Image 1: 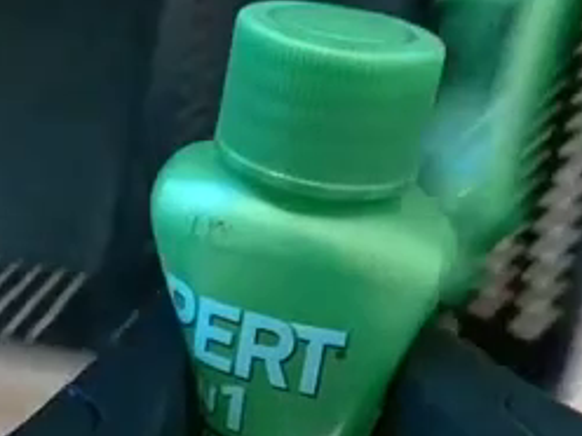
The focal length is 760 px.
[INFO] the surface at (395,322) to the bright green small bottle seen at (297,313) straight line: 1 centimetre.
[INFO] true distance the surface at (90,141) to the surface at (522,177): 13 centimetres.
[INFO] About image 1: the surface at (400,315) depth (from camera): 8 centimetres.
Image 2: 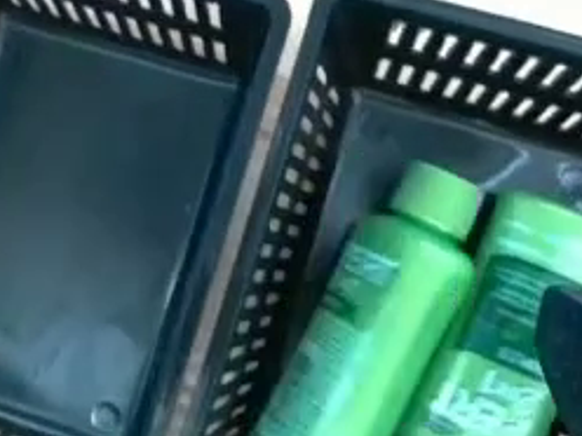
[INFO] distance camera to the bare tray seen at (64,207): 24 centimetres.
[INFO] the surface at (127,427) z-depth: 24 centimetres.
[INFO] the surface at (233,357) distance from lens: 20 centimetres.
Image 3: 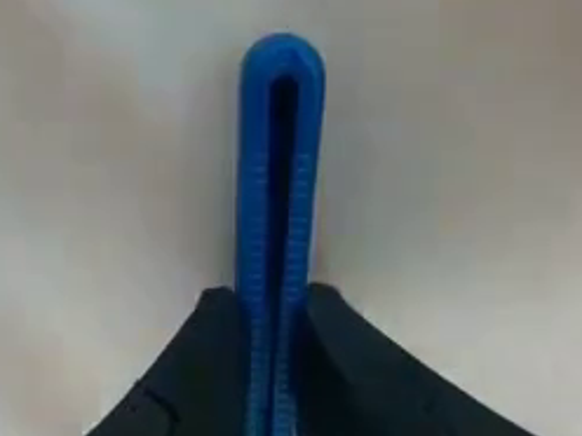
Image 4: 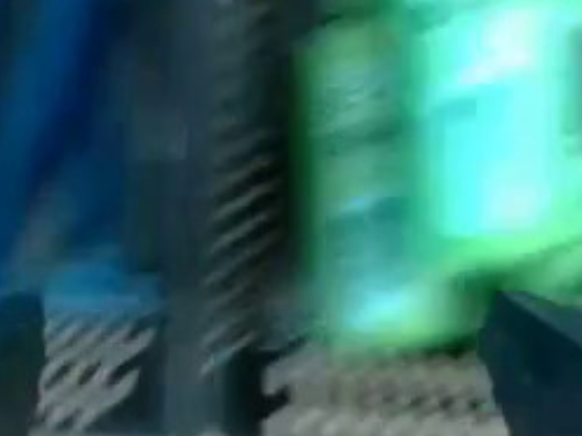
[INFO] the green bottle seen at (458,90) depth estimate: 17 centimetres.
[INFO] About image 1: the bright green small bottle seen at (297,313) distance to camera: 8 centimetres.
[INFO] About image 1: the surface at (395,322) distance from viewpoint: 8 centimetres.
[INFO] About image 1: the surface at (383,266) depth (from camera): 8 centimetres.
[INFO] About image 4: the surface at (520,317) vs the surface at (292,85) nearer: The surface at (520,317).
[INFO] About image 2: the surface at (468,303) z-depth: 22 centimetres.
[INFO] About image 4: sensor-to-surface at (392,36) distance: 17 centimetres.
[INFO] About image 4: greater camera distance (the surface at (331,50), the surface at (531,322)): The surface at (331,50).
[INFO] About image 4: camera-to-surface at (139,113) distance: 20 centimetres.
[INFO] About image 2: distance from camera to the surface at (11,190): 24 centimetres.
